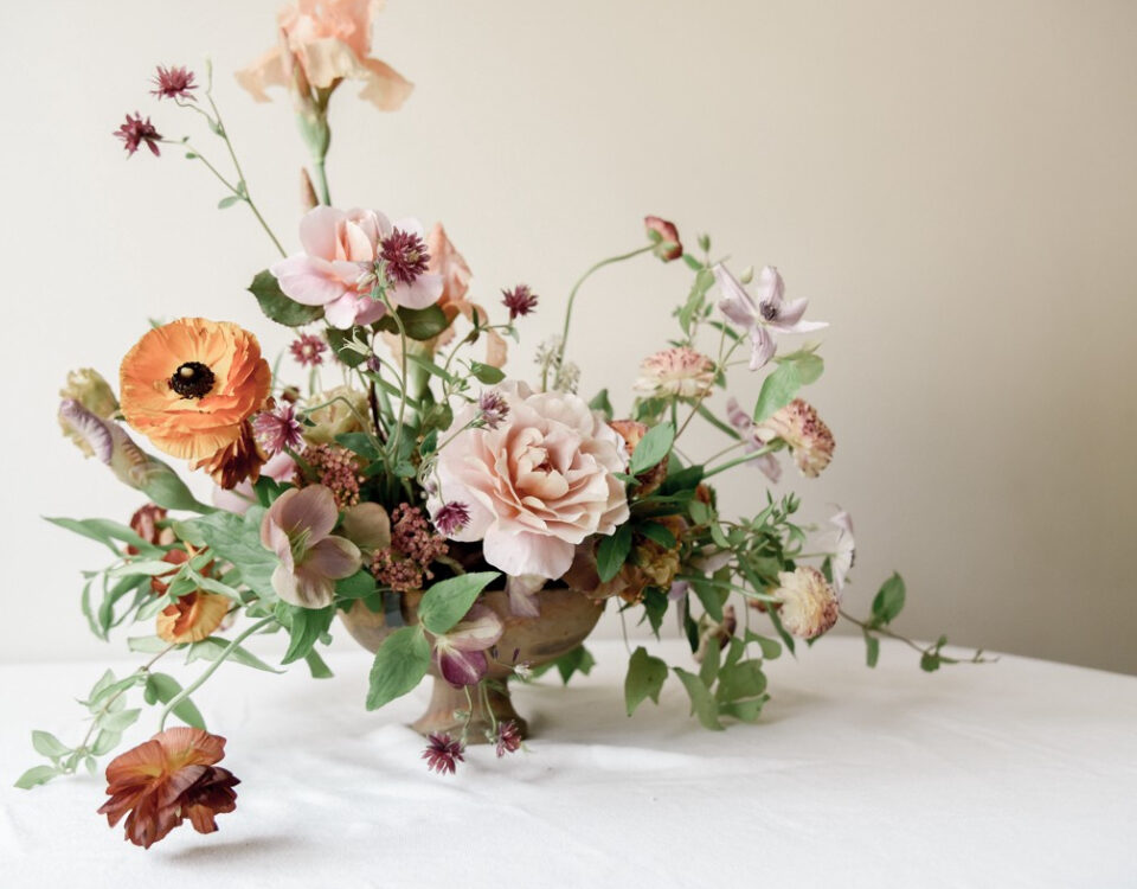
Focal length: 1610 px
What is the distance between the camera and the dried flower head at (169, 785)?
approximately 35.8 in
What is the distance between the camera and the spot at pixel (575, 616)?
approximately 42.4 in
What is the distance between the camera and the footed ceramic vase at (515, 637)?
approximately 41.7 in
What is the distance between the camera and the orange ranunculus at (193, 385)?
approximately 36.5 in
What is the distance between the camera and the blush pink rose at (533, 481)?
approximately 38.0 in
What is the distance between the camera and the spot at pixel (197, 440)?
approximately 36.5 in
